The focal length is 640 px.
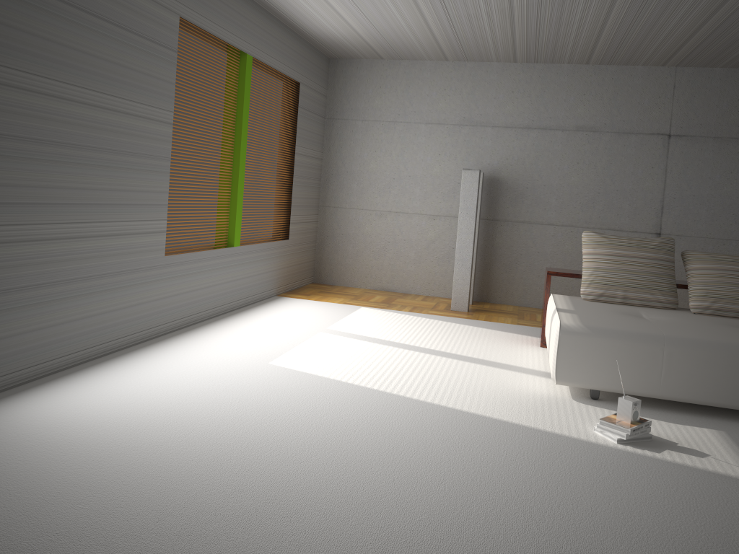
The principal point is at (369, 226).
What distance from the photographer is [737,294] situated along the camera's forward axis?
5.19 meters

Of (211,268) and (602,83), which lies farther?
(602,83)

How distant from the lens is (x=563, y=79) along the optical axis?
8112mm

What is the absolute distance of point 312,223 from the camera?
8.71 m

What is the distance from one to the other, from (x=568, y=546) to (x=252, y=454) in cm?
147

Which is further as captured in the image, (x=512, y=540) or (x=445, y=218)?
(x=445, y=218)

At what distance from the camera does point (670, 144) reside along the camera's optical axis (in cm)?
784

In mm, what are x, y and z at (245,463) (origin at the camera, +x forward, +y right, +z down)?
(2962, -575, 1103)

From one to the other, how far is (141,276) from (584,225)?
5.52 metres

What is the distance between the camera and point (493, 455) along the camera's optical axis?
3.28m

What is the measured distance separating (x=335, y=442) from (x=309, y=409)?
0.51 m

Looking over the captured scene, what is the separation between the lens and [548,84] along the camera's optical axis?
26.8ft

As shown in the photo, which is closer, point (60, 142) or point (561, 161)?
point (60, 142)

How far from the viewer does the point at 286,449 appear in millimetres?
3164

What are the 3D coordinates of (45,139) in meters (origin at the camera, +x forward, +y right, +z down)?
(3.81, -1.94, -0.52)

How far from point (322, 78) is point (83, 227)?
4.99 metres

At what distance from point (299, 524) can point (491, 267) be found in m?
6.25

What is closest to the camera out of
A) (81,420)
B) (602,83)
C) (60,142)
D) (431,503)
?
(431,503)

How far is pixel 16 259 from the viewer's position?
145 inches

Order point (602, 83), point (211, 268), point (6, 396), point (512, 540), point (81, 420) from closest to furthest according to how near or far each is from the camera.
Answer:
1. point (512, 540)
2. point (81, 420)
3. point (6, 396)
4. point (211, 268)
5. point (602, 83)

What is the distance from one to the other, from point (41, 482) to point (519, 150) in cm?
684

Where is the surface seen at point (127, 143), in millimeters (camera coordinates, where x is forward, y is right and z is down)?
(4586, -1741, -590)

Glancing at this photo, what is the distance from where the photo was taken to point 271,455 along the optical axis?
3074 millimetres
